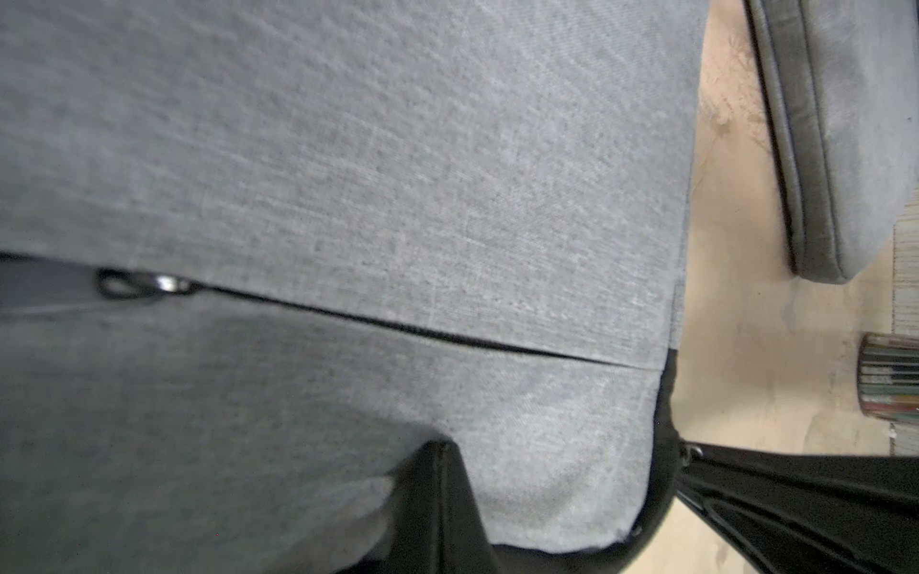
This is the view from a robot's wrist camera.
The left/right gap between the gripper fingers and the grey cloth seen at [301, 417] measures 35 mm left.
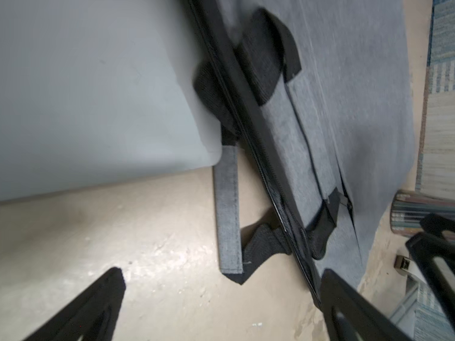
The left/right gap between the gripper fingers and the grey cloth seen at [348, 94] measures 118 mm right.
